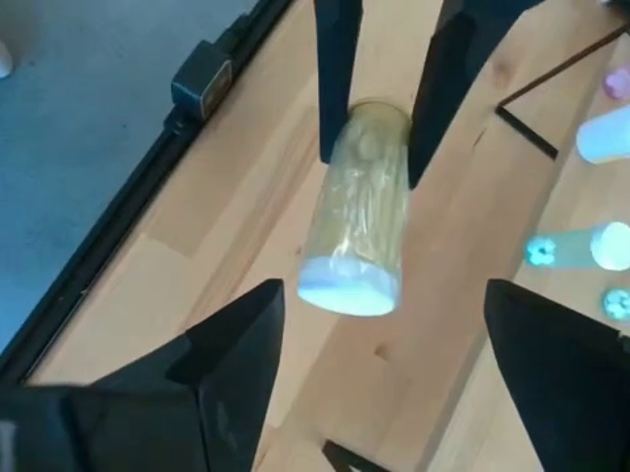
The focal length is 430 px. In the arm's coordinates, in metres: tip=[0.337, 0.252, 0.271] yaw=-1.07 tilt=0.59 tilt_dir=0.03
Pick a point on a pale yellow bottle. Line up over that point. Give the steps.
Pale yellow bottle: at (349, 275)
Spot straight below the gripper: (378, 306)
Gap right in the image ≈ -0.010 m
Gap up in the image ≈ 0.007 m
Image right, in the arm's axes = (cos(yaw), sin(yaw)) = (cos(-1.07), sin(-1.07)) = (0.480, -0.877)
Image up, in the arm's axes = (-sin(yaw), cos(yaw)) = (0.877, 0.480)
Move = gap right × image right + gap up × image up = -0.010 × (0.480, -0.877) + 0.007 × (0.877, 0.480) = (0.001, 0.012) m
Target = tip + move = (0.337, 0.252) + (0.001, 0.012) = (0.338, 0.264) m
Distance to move = √(0.001² + 0.012²) = 0.012 m
Lined up before moving (within 0.02 m)? 0.012 < 0.02, so yes
